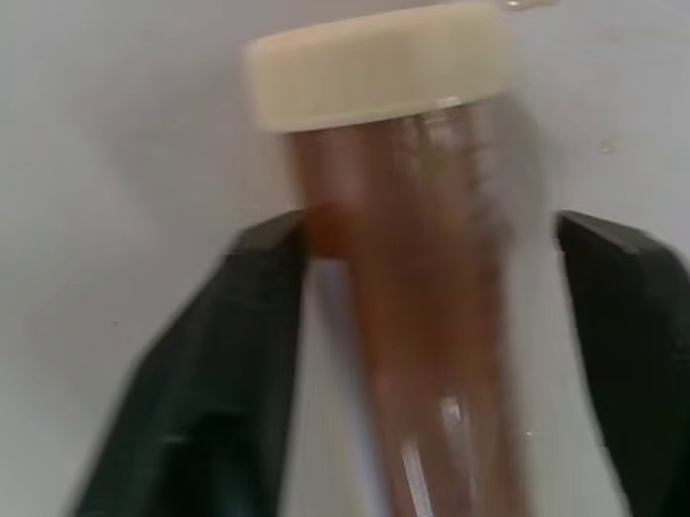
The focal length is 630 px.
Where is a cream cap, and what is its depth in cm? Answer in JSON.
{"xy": [377, 64], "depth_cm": 8.1}
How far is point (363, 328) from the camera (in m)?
0.096
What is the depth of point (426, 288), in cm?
9.3
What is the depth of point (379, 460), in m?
0.105
